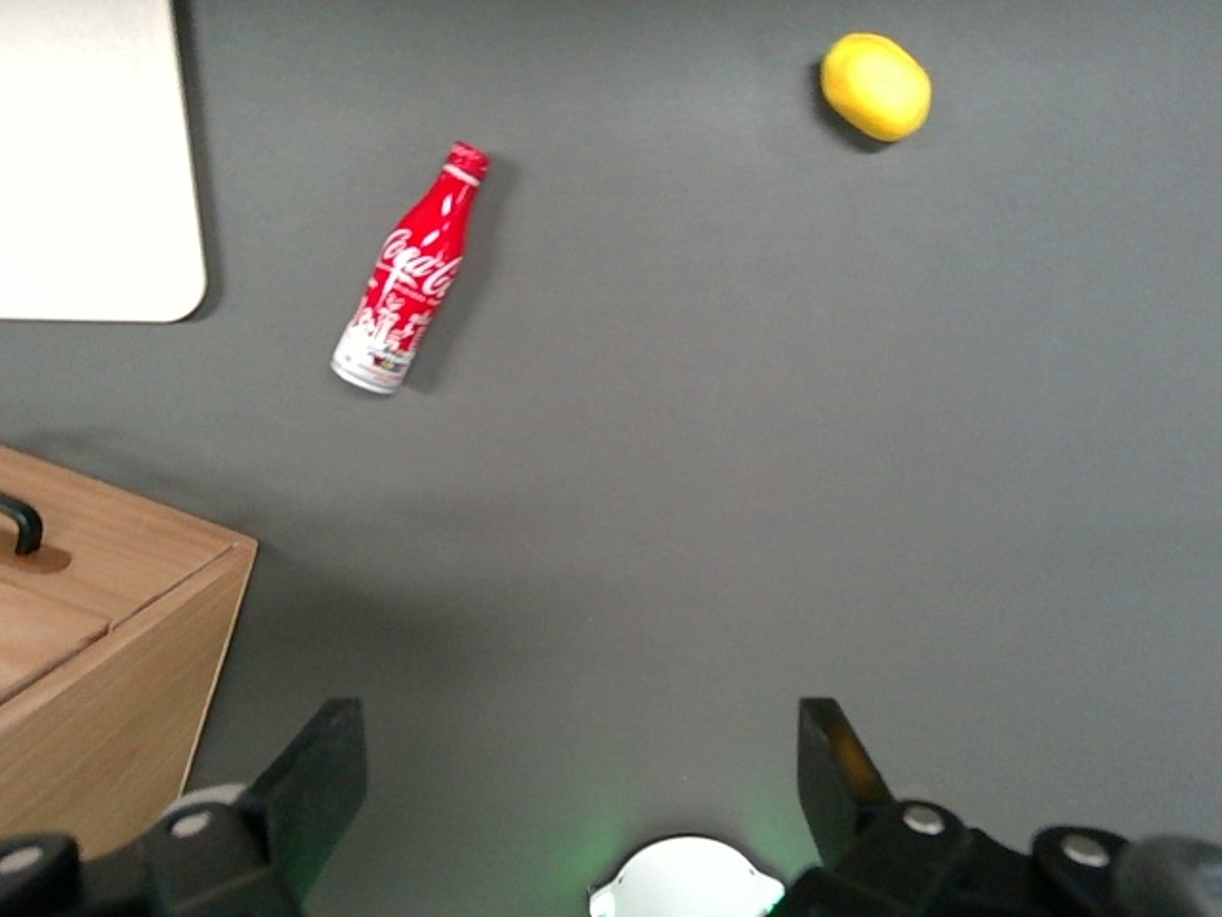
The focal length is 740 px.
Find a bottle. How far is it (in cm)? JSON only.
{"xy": [422, 253], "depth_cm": 50.9}
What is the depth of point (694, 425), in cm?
59.5
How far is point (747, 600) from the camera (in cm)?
63.4
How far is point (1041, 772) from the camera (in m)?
0.68
